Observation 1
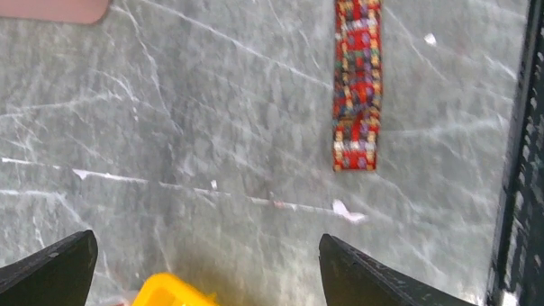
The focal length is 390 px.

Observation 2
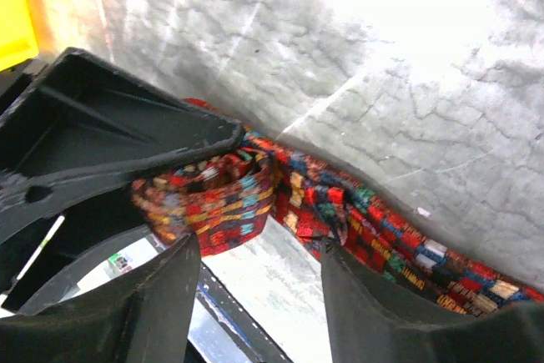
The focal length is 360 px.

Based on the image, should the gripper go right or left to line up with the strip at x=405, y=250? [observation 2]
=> Right.
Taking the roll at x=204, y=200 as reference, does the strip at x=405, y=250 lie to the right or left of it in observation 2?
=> Right.
